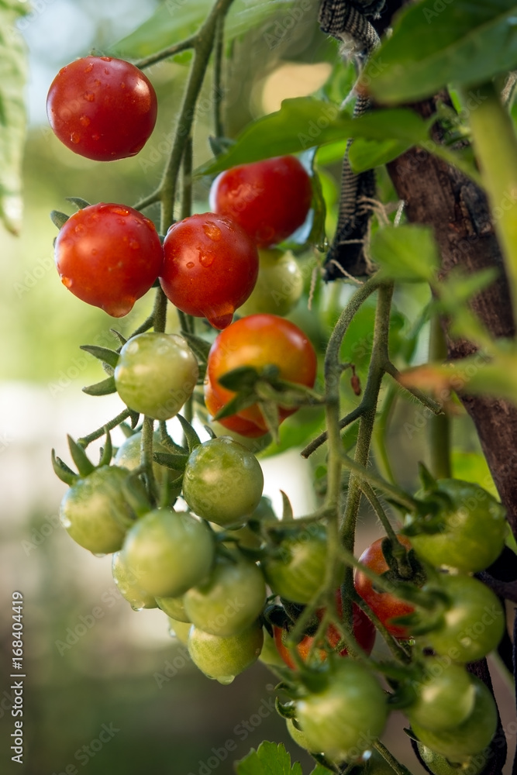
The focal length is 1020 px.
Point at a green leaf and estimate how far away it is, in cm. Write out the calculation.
Location: (315, 131)
Edges: (199, 170), (422, 118)
Apparent size = √((422 − 199)² + (170 − 118)²) = 229 px
Actual size ≈ 5.5 cm
Depth = focal length × actual size / apparent size = 1020 × 5.5 / 229 = 24.5 cm
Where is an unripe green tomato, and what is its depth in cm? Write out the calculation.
Location: (344, 713)
Edges: (323, 752), (367, 668)
Apparent size = √((367 − 323)² + (752 − 668)²) = 95 px
Actual size ≈ 2.2 cm
Depth = focal length × actual size / apparent size = 1020 × 2.2 / 95 = 23.6 cm
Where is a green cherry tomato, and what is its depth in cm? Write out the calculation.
Location: (464, 529)
Edges: (439, 566), (487, 492)
Apparent size = √((487 − 439)² + (566 − 492)²) = 88 px
Actual size ≈ 2.2 cm
Depth = focal length × actual size / apparent size = 1020 × 2.2 / 88 = 25.5 cm
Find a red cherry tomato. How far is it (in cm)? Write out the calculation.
Location: (260, 353)
Edges: (206, 372), (310, 342)
Apparent size = √((310 − 206)² + (372 − 342)²) = 108 px
Actual size ≈ 3.0 cm
Depth = focal length × actual size / apparent size = 1020 × 3.0 / 108 = 28.3 cm
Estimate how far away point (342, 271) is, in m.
0.38
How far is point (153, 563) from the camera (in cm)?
24.3
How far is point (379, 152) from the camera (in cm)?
32.3
